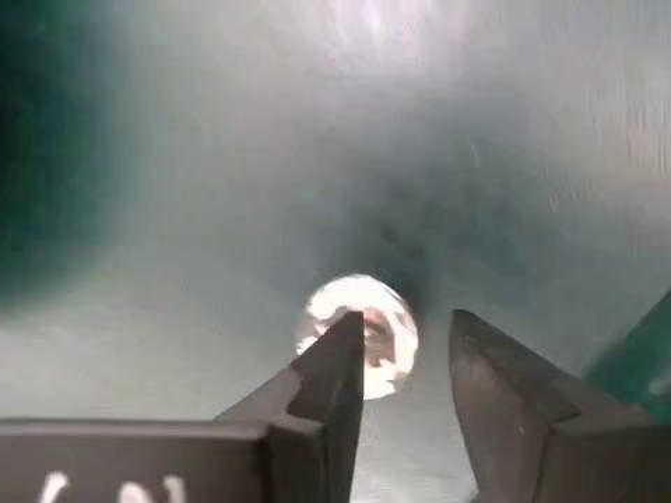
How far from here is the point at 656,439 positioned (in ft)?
0.129

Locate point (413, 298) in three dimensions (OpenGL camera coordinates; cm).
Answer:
(2.3, -1.4, -13.2)

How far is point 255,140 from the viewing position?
134 mm

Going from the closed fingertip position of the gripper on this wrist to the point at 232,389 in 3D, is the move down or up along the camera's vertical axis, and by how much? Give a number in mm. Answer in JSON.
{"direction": "down", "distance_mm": 28}

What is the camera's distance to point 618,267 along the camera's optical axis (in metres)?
0.115

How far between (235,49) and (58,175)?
0.075 m

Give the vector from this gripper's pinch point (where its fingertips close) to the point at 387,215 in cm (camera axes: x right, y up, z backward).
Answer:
(-0.2, 2.9, -2.0)

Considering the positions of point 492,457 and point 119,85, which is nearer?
point 492,457

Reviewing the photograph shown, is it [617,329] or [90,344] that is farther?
[90,344]

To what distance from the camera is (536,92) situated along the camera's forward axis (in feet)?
0.366

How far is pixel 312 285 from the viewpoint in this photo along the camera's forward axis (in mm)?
139

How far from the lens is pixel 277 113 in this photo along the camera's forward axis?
0.428ft

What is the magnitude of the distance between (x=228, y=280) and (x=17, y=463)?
0.112 metres

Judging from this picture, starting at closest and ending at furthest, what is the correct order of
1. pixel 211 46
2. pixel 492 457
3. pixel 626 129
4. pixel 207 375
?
pixel 492 457, pixel 626 129, pixel 211 46, pixel 207 375

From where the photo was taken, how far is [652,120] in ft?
0.348

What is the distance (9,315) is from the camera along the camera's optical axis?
0.174 metres

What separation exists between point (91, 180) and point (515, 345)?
0.139 m

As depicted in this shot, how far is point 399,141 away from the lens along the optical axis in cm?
12.3

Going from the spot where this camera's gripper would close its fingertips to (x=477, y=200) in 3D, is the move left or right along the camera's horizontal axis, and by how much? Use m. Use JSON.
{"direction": "right", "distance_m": 0.022}

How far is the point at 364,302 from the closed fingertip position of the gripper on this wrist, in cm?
2.0

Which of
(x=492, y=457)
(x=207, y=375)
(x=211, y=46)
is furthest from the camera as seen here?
(x=207, y=375)

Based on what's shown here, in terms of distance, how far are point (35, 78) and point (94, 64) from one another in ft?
0.074

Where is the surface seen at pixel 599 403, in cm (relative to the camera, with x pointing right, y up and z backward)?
(3.7, -2.1, -6.1)

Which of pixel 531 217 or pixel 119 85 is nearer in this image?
pixel 531 217

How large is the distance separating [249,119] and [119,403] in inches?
4.54

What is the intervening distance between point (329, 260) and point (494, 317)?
0.051 meters

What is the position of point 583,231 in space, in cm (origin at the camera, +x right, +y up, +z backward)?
(6.6, 0.5, -11.6)
